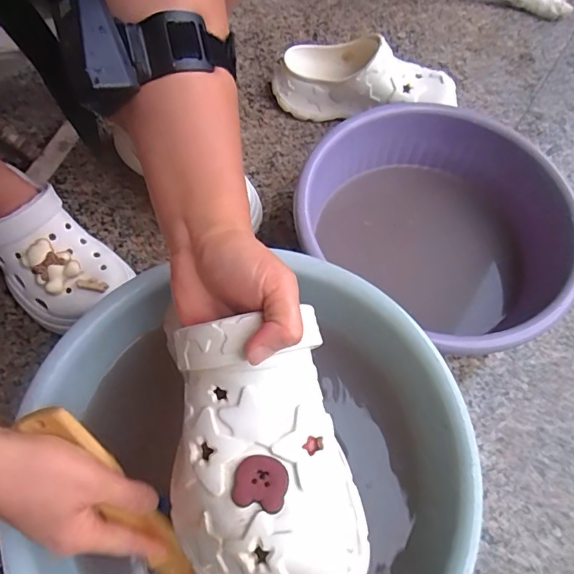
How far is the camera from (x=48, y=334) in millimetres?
512

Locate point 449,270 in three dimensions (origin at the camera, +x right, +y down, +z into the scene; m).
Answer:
(0.219, -0.023, 0.631)

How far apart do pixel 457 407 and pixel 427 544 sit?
0.10 meters

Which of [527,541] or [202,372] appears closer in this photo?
[202,372]

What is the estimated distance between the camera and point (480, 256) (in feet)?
1.99

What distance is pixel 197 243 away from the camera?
0.921ft

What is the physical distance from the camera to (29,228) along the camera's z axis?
0.46 m

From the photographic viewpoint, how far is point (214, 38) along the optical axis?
0.30 m

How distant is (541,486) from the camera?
1.544 ft

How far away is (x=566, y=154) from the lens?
0.67 meters

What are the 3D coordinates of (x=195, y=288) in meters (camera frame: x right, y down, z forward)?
(-0.055, 0.001, 0.283)

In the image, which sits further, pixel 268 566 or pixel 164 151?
pixel 164 151

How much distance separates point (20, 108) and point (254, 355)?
0.60 metres

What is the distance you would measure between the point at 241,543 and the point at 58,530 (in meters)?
0.12

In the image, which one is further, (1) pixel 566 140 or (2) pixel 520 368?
(1) pixel 566 140

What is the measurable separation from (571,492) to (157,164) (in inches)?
19.44

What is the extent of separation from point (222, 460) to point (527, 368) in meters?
0.40

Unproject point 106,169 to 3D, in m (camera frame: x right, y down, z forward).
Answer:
(-0.235, -0.152, 0.609)

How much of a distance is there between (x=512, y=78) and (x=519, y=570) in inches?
26.20

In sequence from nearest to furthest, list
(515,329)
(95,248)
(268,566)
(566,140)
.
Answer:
(268,566)
(515,329)
(95,248)
(566,140)

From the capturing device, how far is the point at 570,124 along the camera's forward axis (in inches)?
27.05

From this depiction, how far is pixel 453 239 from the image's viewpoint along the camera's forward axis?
617mm

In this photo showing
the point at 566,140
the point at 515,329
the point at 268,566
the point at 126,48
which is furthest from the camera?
the point at 566,140
